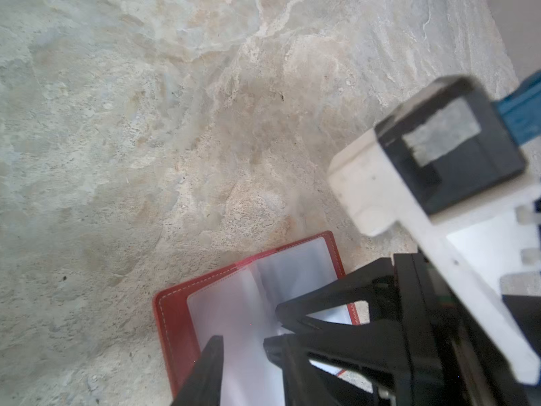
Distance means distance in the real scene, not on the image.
<question>distance the spot at (95, 315) and the spot at (146, 323)</question>
<answer>Just about 1.1 inches.</answer>
<question>How far apart are the spot at (167, 249) and the spot at (278, 375) in real space, point to point?</question>
<answer>I get 4.6 inches.</answer>
<question>For this image, determine the depth of the spot at (146, 323).</question>
<answer>About 5.2 inches.</answer>
<question>Is the spot at (278, 375) nearer the camera than the spot at (24, 366) is? Yes or no?</question>
<answer>no</answer>
<question>For this image, determine the depth of the spot at (167, 249).</question>
<answer>About 5.8 inches.</answer>
<question>Estimate depth: the spot at (484, 139).</question>
<answer>About 3.0 inches from the camera.</answer>
<question>is the spot at (149, 291) closer than 10 inches to the camera
Yes or no?</question>
<answer>yes</answer>
<question>Any idea how far the spot at (149, 291) is from the spot at (24, 366)?</question>
<answer>It's about 2.6 inches.</answer>
